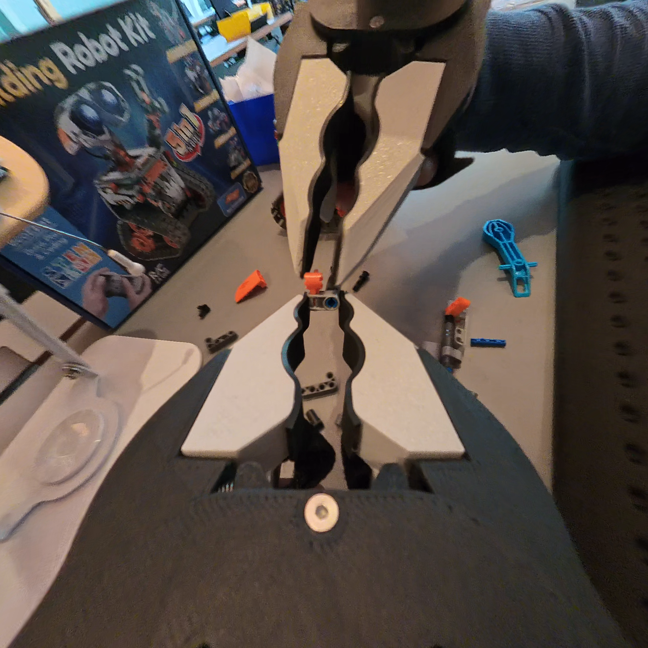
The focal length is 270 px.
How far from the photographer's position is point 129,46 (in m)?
0.275

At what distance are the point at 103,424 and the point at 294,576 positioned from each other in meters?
0.285

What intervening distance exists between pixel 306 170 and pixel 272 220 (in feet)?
0.968

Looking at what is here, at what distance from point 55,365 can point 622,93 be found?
1.902 ft

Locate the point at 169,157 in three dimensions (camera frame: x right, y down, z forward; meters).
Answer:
(-0.186, -0.202, 0.329)

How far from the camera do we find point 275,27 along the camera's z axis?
215.1 cm

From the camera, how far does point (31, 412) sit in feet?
0.938

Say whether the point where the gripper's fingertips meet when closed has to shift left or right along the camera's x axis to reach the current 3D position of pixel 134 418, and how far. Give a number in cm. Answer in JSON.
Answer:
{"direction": "left", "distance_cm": 17.2}

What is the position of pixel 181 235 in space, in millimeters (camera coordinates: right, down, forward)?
(-192, -119, 366)

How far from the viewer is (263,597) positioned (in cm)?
4.0

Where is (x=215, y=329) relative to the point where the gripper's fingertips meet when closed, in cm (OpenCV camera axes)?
(-11.8, 2.1, 14.3)

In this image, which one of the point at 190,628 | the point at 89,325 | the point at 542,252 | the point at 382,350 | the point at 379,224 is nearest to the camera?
the point at 190,628

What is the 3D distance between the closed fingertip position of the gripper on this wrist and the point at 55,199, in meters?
0.296

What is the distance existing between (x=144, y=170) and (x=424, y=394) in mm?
384

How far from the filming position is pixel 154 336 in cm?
31.1

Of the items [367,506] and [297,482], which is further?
[297,482]

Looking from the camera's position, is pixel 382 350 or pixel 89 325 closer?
pixel 382 350

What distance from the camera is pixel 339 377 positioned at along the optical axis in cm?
22.8

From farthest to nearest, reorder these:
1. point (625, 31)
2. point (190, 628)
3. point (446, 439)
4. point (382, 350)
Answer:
point (625, 31) → point (382, 350) → point (446, 439) → point (190, 628)

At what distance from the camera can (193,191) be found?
1.191 ft

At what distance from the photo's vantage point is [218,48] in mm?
1908

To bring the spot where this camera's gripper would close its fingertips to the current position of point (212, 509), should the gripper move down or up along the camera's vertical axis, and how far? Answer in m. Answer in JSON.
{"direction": "down", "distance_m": 0.049}

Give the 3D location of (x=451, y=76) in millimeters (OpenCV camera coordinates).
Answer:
(52, -102, 112)

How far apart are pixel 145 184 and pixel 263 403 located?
0.359m

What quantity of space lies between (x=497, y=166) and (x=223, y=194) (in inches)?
14.62

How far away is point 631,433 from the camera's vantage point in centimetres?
14.5

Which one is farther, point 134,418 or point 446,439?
point 134,418
